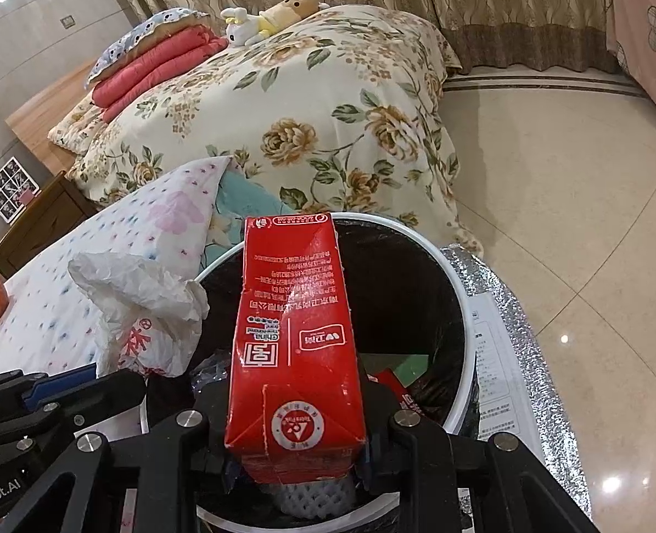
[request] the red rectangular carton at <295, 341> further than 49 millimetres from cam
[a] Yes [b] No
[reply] a
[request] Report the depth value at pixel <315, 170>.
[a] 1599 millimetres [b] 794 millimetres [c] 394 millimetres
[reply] b
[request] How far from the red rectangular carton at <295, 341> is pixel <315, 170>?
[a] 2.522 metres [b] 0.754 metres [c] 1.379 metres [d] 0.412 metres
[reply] b
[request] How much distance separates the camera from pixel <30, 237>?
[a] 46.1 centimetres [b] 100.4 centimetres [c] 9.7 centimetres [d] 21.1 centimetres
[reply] b
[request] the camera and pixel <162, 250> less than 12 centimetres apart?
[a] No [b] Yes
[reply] a
